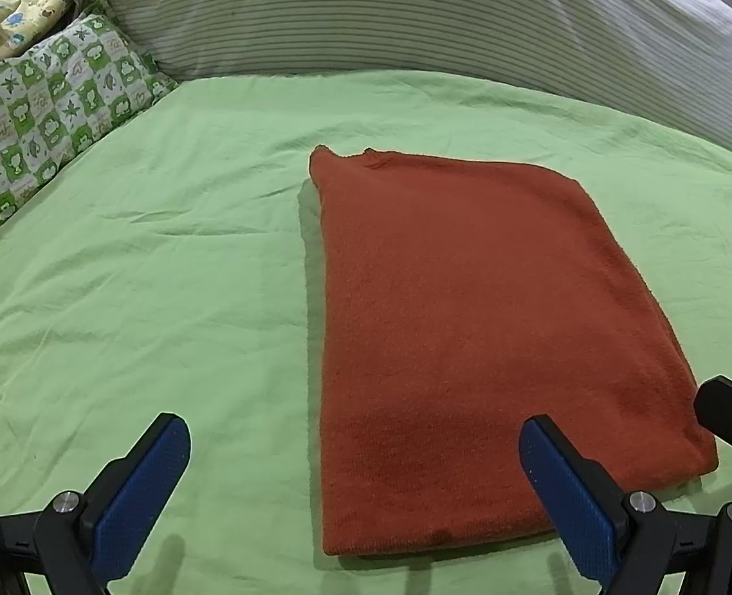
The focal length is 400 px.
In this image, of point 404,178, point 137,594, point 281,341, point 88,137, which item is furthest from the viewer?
point 88,137

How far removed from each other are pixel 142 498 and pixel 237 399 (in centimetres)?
13.7

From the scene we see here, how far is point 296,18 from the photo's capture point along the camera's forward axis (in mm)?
459

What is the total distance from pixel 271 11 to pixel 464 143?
0.351 m

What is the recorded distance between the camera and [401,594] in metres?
0.138

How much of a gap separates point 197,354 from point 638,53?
0.682 metres

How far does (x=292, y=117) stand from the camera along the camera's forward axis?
0.451 m

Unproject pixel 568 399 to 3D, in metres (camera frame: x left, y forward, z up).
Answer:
(-0.105, 0.180, -0.052)

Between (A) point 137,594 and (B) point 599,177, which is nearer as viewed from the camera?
(A) point 137,594

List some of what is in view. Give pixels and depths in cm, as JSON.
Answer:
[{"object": "green bedsheet", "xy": [105, 321], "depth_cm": 24.6}, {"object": "checked pillow", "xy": [41, 109], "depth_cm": 35.4}, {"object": "rust-red folded garment", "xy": [485, 347], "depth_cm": 19.7}]

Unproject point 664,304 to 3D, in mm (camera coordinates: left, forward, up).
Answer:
(-244, 257, -6)

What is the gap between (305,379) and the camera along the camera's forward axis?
21.9 cm

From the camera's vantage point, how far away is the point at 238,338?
23.8 cm

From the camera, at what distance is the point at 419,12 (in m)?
0.450

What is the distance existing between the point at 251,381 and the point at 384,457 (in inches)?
3.73

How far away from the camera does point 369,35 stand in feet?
1.574

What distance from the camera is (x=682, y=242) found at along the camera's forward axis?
0.310 metres
